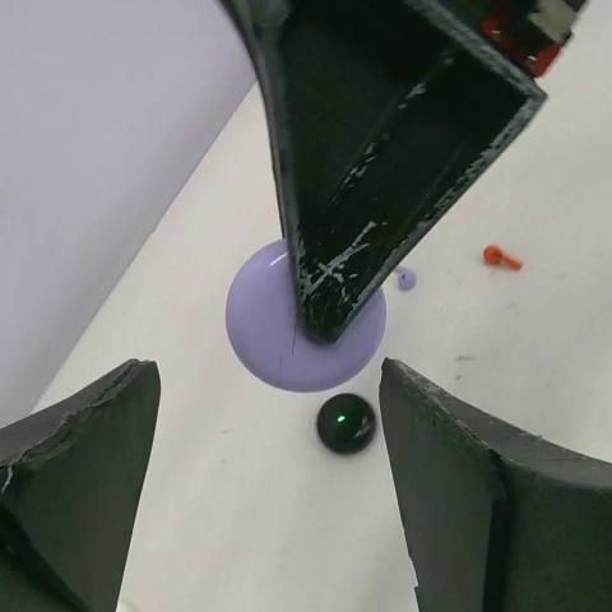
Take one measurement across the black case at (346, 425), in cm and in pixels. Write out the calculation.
Physical size ≈ 4.7 cm
Edges: (346, 393), (346, 454)
Apparent size = 454 − 393 = 61 px
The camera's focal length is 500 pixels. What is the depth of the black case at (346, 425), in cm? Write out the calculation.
Distance = focal length × physical size / apparent size = 500 × 4.7 / 61 = 38.5 cm
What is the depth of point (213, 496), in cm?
42.6
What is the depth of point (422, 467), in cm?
10.5
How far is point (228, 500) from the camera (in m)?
0.42
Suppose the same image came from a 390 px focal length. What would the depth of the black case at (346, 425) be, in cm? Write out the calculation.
Distance = focal length × physical size / apparent size = 390 × 4.7 / 61 = 30.0 cm
